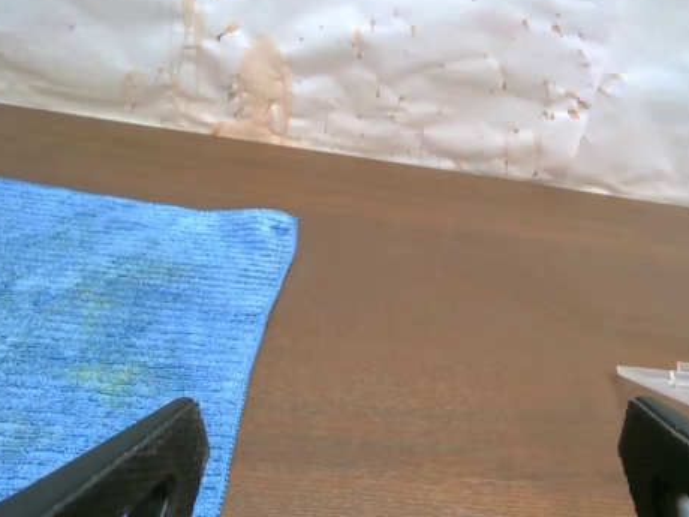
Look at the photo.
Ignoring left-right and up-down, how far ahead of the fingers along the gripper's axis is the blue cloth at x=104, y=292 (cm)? about 19.6 centimetres
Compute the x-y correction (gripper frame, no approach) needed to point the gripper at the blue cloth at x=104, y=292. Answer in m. 0.215 metres to the left, 0.099 metres down
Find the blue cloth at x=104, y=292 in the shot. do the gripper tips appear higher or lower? lower
